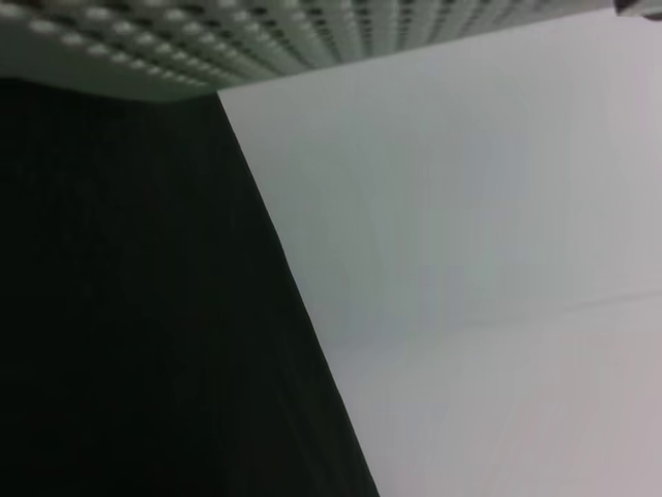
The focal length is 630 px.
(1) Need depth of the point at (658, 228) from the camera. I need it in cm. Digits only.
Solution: 52.7
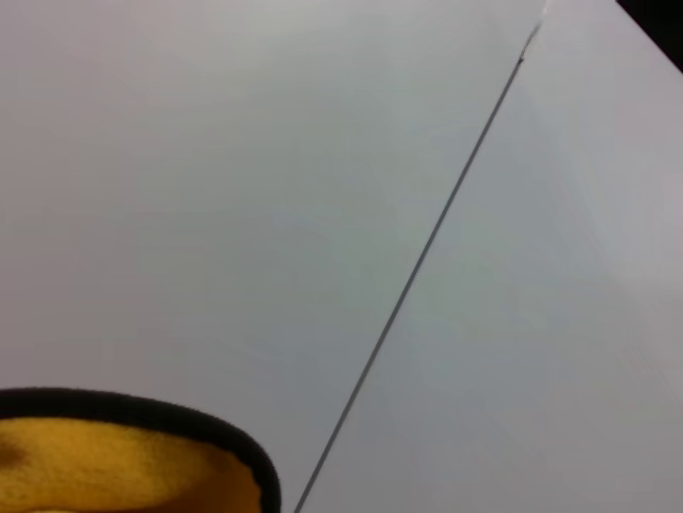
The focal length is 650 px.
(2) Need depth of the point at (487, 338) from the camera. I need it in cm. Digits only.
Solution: 60.1
